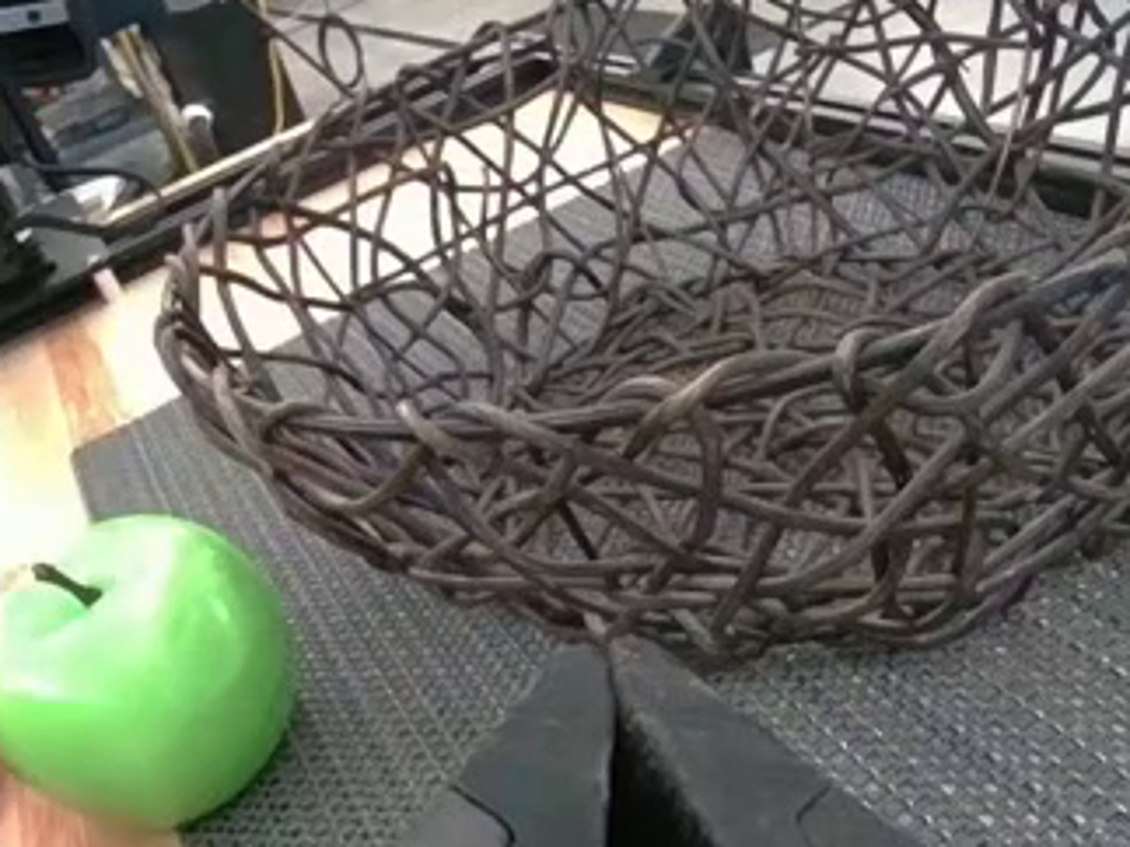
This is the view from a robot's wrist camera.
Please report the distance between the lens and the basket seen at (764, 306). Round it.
Looks like 40 centimeters.

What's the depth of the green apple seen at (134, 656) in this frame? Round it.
I'd say 27 centimeters.

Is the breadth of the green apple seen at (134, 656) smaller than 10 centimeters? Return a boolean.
true

